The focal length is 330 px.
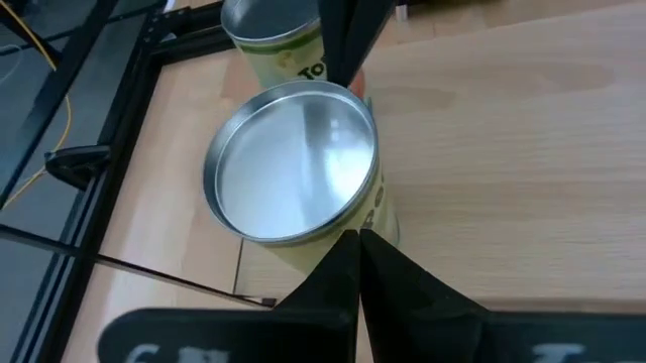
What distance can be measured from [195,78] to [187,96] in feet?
0.095

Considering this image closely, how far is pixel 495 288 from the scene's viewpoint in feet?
0.548

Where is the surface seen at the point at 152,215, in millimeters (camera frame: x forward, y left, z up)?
(314, 167, -29)

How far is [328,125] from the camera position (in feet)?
0.407

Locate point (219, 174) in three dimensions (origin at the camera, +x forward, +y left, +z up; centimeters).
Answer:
(13.0, 4.2, 0.4)

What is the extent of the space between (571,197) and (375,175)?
132 millimetres

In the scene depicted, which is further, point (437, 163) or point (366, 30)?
point (437, 163)

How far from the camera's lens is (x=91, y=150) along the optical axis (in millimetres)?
333

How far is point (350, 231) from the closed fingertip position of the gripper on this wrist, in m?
0.008

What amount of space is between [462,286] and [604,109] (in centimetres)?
13.9

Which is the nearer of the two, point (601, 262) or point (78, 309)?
point (601, 262)

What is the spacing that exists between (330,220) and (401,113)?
15.0 centimetres

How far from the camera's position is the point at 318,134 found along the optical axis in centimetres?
12.4

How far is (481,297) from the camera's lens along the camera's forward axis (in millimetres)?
167

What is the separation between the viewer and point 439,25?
318 mm

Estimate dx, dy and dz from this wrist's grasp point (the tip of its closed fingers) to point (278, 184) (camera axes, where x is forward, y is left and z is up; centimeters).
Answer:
(1.0, 2.8, 1.9)

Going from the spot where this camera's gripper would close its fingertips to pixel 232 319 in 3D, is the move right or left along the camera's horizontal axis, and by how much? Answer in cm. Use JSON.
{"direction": "left", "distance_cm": 2.0}

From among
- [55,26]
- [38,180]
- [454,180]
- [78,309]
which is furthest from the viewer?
[55,26]

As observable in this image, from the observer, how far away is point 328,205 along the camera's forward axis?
0.109 meters

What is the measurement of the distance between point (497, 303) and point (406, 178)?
0.085 m

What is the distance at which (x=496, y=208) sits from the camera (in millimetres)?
185

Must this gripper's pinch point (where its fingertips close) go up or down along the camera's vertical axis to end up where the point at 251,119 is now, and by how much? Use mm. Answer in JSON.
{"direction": "up", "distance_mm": 47}

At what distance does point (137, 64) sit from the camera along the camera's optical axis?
403 mm

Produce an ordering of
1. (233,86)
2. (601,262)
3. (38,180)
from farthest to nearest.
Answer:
1. (38,180)
2. (233,86)
3. (601,262)

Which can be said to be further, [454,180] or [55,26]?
[55,26]

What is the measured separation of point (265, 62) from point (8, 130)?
284.7cm

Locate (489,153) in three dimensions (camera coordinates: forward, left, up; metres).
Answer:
(0.201, -0.101, 0.019)
